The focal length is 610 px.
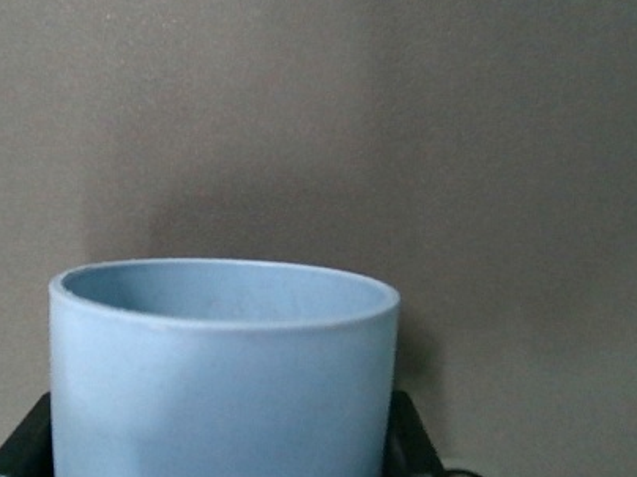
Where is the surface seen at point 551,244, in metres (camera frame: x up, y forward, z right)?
(-0.002, 0.178, 0.064)

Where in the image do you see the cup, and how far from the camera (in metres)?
(223, 411), 0.111 metres

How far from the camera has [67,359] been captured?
0.119 metres

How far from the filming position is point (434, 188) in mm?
177

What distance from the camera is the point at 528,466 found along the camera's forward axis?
0.591 feet

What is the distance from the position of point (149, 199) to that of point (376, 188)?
0.216 ft

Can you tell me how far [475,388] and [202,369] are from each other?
0.097m

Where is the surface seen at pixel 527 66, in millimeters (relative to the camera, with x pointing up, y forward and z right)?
(49, 176, 58)

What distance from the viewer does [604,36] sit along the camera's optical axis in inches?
6.93

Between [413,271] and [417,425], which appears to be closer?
[417,425]

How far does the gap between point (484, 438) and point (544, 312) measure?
0.129 feet

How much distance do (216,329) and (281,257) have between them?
0.229 ft

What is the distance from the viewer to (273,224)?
6.92 inches

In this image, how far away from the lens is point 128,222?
175 millimetres

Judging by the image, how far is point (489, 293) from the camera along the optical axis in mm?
178

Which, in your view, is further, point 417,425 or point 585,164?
point 585,164

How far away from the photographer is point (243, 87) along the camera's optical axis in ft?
0.571

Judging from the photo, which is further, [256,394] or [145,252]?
[145,252]
